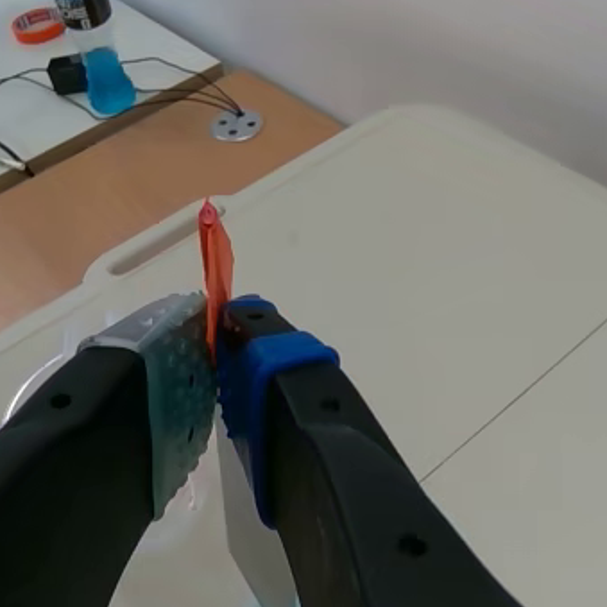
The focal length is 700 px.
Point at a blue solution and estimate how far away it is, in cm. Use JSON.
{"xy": [113, 94], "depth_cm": 102.3}
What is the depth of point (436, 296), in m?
0.476
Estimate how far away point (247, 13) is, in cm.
100.4
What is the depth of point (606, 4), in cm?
58.6
